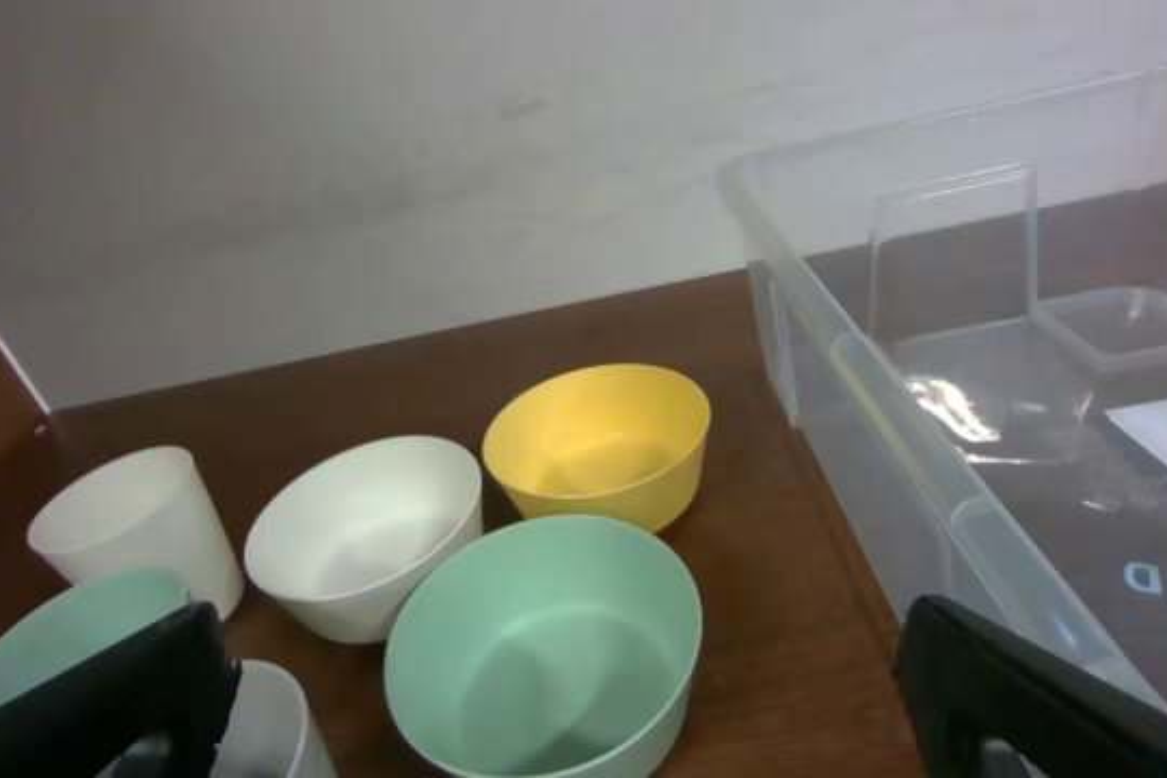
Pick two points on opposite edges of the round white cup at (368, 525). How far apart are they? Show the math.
Actual size: about 11.5 cm
Edges: (292, 610), (444, 441)
Size in the image = sqrt((444 - 292)^2 + (610 - 441)^2) = 227 px
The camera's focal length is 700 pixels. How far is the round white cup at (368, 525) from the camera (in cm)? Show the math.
Distance = focal length * actual size / size in the image = 700 * 11.5 / 227 = 35.5 cm
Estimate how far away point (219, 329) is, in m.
0.645
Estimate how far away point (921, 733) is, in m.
0.091
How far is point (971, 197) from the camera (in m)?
0.419
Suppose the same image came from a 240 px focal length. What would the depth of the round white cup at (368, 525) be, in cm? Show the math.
Distance = focal length * actual size / size in the image = 240 * 11.5 / 227 = 12.2 cm
